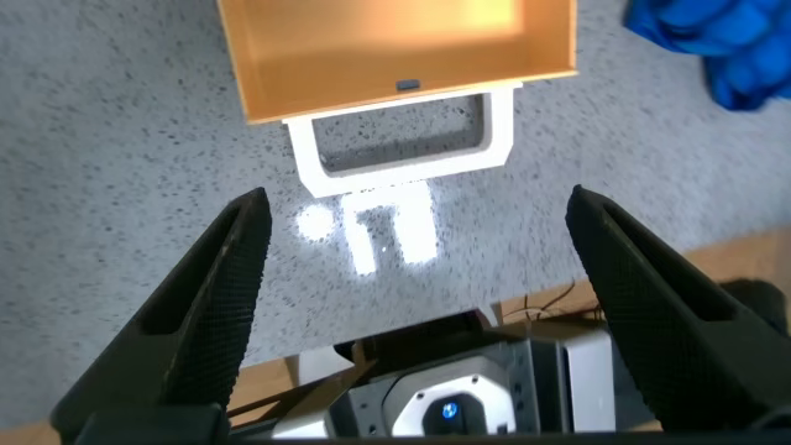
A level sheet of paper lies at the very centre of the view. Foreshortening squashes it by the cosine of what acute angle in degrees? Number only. 22
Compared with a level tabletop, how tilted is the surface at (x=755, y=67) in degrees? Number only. 61
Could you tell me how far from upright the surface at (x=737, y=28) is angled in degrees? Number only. 57
